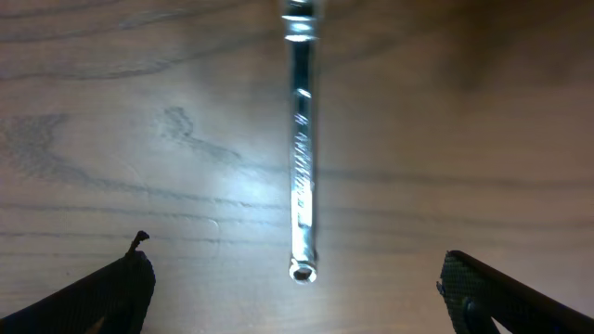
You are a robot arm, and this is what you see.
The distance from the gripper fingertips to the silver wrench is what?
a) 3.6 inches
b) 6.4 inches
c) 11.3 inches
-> a
